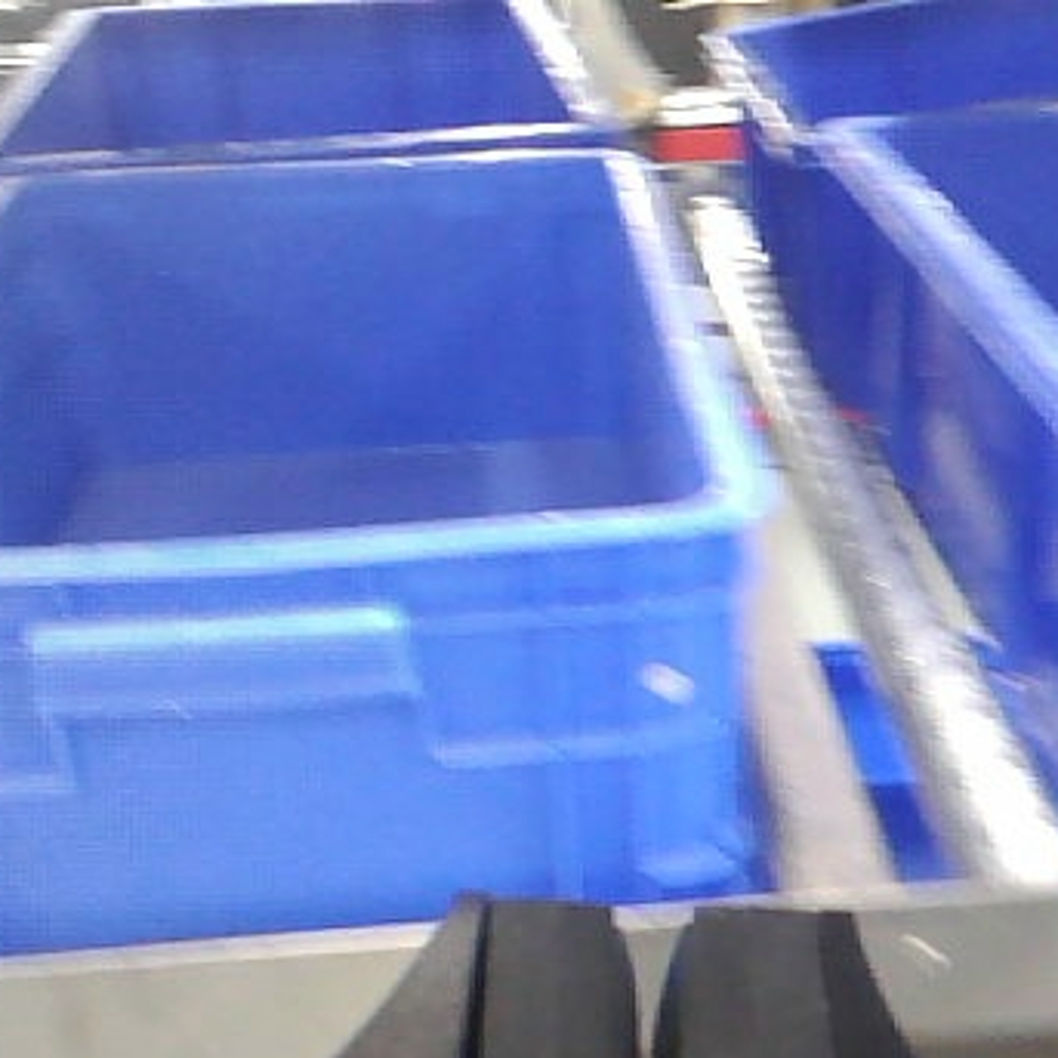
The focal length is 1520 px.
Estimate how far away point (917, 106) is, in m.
1.176
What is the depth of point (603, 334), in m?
0.810
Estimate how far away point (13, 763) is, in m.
0.462
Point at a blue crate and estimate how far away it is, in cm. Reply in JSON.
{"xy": [306, 661], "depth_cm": 43.7}
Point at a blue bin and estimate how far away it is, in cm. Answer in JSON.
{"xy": [168, 84], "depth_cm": 120.5}
